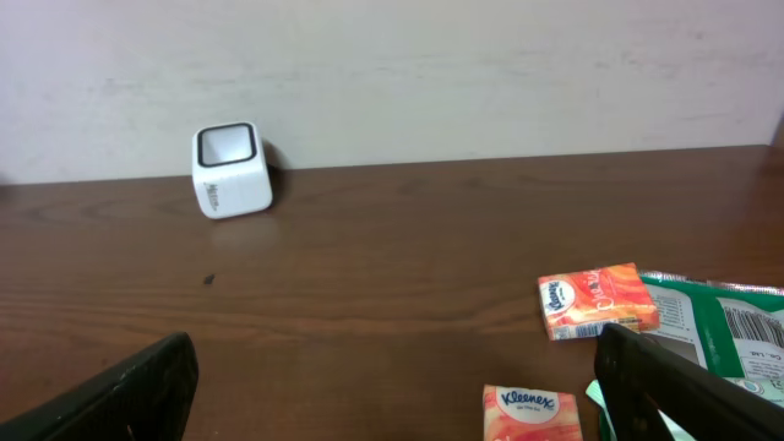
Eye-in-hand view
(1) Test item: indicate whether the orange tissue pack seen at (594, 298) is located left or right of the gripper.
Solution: right
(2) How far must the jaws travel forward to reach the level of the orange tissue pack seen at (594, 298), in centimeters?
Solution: about 17.0 centimeters
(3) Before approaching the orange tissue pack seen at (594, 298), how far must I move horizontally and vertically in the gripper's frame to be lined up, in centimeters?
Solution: 15.1 centimeters to the right and 10.3 centimeters down
